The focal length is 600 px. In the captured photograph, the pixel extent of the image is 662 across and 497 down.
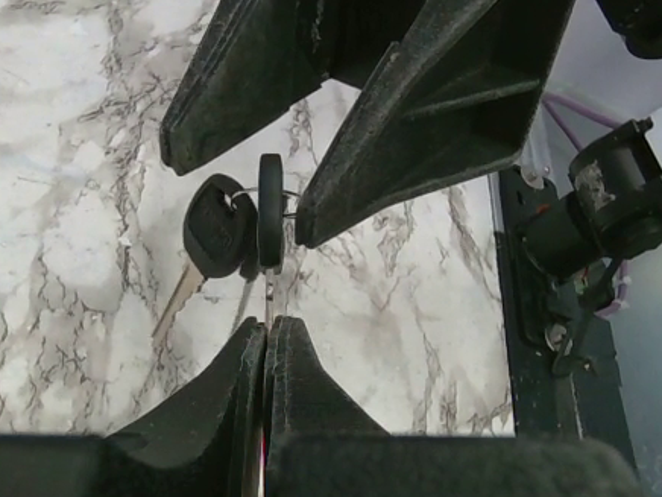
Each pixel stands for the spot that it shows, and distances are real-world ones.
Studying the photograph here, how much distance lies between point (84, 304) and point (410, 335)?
233 millimetres

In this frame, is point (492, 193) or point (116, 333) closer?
point (116, 333)

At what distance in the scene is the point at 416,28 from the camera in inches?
5.26

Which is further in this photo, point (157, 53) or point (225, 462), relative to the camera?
point (157, 53)

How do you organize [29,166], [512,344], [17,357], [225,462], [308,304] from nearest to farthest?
1. [225,462]
2. [17,357]
3. [29,166]
4. [308,304]
5. [512,344]

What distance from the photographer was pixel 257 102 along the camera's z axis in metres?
0.17

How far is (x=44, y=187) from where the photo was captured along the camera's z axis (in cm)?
35.9

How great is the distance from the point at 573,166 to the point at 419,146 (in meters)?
0.38

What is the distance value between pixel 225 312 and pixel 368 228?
0.15 m

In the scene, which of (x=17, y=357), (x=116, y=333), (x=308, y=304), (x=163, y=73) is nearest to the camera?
(x=17, y=357)

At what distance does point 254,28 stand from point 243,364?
0.09 m

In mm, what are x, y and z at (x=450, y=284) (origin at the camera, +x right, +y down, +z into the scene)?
(97, 30, 495)

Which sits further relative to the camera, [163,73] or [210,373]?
[163,73]

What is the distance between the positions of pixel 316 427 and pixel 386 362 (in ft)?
1.15

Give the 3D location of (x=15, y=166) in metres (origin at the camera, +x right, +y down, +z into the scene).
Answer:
(-0.194, -0.051, 0.356)

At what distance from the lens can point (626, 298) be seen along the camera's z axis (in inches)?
23.77

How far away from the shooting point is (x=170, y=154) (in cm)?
14.6

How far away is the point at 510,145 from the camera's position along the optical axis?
0.17 m

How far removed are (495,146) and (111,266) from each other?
0.852 feet

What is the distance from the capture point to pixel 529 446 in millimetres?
34

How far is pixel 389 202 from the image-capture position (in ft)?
0.51

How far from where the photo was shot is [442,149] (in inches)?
6.58

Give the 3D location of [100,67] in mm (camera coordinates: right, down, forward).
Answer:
(-168, -132, 425)
